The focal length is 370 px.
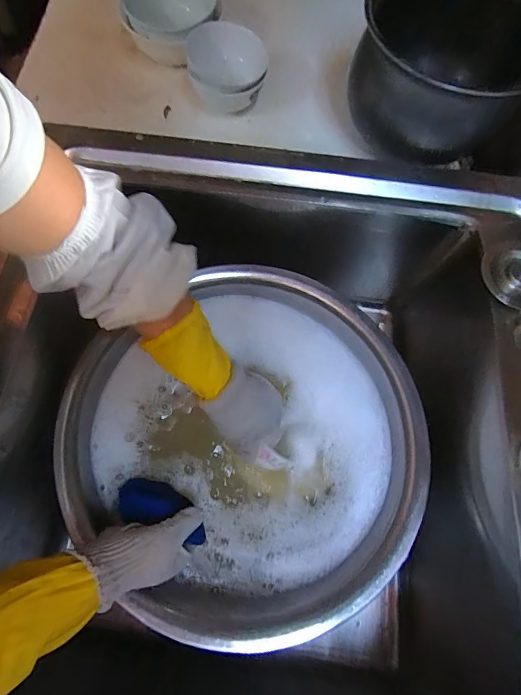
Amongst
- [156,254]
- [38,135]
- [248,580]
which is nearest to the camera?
[38,135]

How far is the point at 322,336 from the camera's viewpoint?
55.5 cm

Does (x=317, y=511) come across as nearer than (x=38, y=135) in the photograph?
No

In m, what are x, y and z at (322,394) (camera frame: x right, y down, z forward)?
(0.086, 0.070, 0.552)

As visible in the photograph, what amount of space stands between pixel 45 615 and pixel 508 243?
0.59 meters

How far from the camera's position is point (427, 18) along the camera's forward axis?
1.547 ft

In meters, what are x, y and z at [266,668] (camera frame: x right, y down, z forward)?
(0.004, 0.401, 0.466)

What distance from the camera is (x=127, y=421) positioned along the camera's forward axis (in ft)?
1.64

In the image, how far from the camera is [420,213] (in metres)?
0.49

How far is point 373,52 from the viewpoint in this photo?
1.503 ft

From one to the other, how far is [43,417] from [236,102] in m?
0.55

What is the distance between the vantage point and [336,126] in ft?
1.90

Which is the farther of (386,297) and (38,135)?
(386,297)

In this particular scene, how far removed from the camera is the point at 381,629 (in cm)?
53.3

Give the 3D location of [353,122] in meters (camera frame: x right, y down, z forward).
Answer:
(0.131, -0.323, 0.552)

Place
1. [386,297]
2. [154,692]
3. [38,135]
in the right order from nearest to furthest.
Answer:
[38,135]
[154,692]
[386,297]

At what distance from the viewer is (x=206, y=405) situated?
0.45 metres

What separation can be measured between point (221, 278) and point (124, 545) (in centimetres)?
36.3

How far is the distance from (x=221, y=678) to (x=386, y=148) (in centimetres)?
69.9

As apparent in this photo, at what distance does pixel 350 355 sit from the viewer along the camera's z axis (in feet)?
1.79

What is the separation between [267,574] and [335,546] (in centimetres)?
9.3

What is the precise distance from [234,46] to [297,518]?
0.67m

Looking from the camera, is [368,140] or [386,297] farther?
[386,297]
